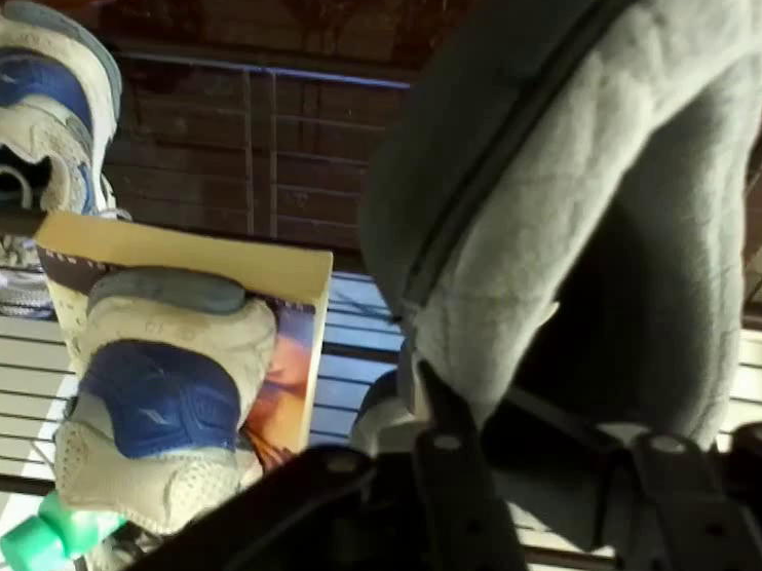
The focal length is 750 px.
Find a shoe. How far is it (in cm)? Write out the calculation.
Location: (156, 459)
Endpoints: (150, 531), (177, 270)
Size in the image = √((177 - 150)² + (531 - 270)²) = 262 px
True size ≈ 10.6 cm
Depth = focal length × true size / size in the image = 750 × 10.6 / 262 = 30.3 cm
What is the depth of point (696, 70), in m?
0.122
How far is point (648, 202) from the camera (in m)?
0.152
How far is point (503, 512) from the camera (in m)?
0.100
